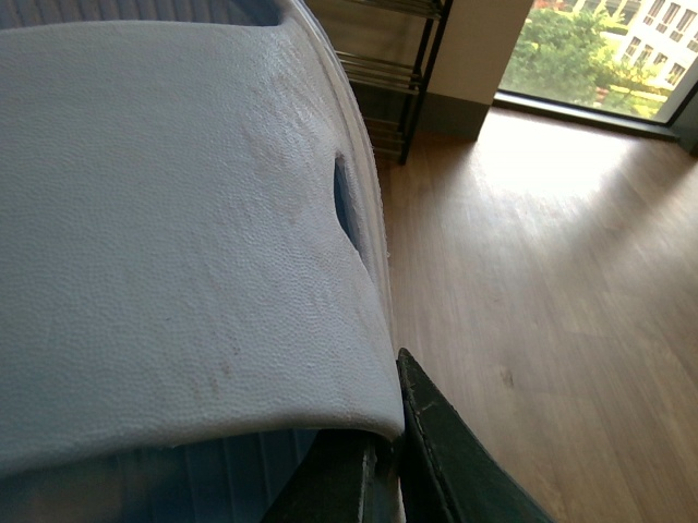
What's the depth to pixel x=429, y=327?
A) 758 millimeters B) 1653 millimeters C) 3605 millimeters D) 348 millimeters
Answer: A
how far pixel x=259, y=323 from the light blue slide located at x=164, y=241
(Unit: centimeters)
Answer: 1.8 centimeters
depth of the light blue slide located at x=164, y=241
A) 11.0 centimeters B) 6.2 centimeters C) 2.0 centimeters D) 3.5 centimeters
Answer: B
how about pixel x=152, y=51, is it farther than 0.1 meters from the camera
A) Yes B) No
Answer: B
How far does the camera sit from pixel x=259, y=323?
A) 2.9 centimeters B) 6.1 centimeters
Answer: B
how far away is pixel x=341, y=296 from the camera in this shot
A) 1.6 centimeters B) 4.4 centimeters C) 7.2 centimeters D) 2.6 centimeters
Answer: C
